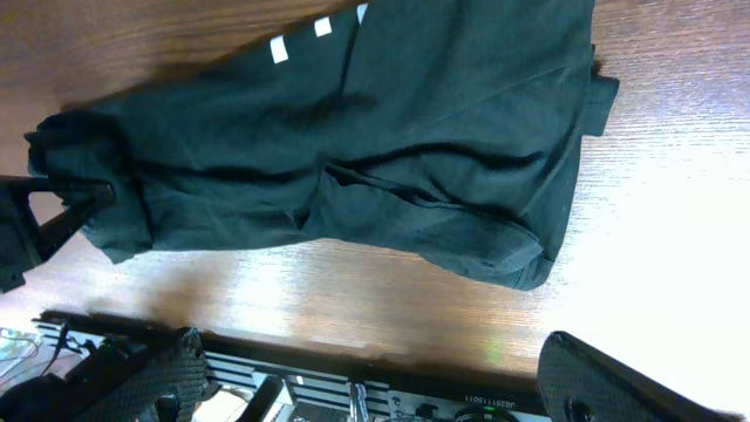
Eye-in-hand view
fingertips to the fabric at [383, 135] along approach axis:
205 millimetres
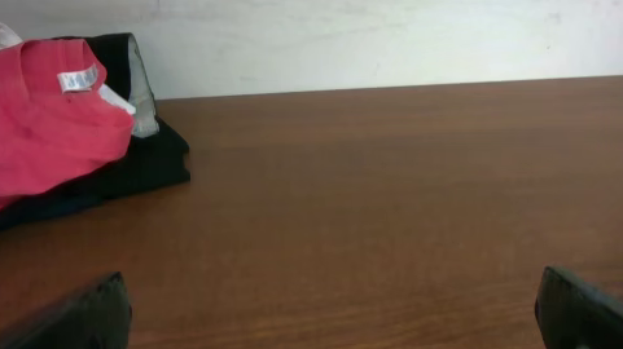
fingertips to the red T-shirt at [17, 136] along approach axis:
239 millimetres
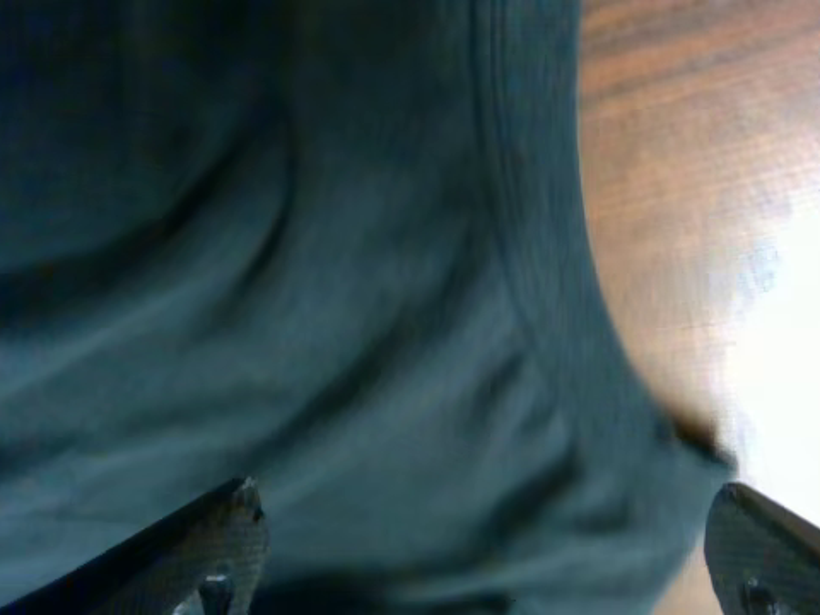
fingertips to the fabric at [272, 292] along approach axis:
82 millimetres
